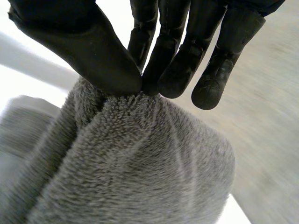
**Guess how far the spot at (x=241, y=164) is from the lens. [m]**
Along the camera's viewing axis, the spot at (x=241, y=164) is 0.559 m out.

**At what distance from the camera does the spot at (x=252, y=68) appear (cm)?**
The range from the camera to the spot at (x=252, y=68) is 61.8 cm.

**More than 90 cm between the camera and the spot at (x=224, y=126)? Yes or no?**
No.

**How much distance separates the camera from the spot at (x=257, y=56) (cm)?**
Looking through the camera, the spot at (x=257, y=56) is about 61.7 cm away.

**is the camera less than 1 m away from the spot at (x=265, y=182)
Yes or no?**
Yes.

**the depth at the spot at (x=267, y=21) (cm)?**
The spot at (x=267, y=21) is at a depth of 62.8 cm.

